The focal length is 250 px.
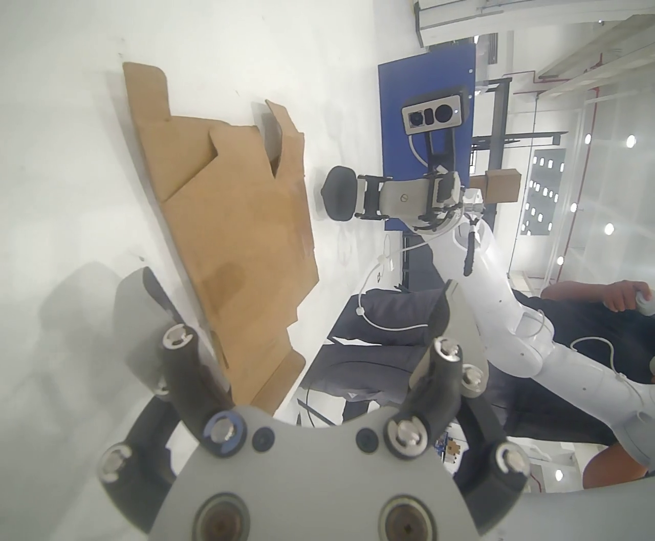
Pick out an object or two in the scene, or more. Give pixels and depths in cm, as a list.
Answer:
- carton (230, 216): 15.9 cm

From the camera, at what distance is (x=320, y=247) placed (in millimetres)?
304

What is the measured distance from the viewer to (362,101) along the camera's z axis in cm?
41.7

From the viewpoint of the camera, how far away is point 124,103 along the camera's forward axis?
106 millimetres

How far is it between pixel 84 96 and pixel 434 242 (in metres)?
0.405

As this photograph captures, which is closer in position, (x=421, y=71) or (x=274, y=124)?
(x=274, y=124)

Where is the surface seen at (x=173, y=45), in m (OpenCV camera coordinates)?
(-0.079, -0.122, 0.123)

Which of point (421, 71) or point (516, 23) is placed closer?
point (421, 71)

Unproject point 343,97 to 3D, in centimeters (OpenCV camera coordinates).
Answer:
(3.6, -24.8, 34.3)

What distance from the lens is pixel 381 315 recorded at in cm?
93.4

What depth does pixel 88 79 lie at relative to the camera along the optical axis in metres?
0.092

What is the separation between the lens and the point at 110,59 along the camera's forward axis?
0.323 ft

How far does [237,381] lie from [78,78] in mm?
188

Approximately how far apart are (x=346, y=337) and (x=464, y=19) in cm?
685.9

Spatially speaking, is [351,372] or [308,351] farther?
[351,372]

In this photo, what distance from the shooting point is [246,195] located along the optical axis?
0.169 m

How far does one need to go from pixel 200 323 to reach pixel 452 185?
0.270 m

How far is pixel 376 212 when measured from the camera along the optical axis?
11.16 inches
